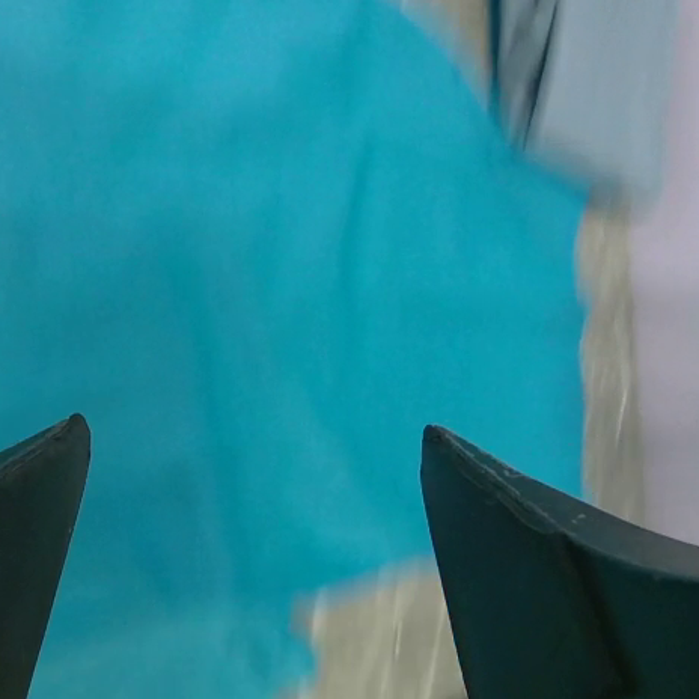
| end effector lateral offset to the fabric at <240, 232> (mm; use signs: + is right) | -19 |
| gripper approach distance the fabric at <240, 232> (mm) | 209 |
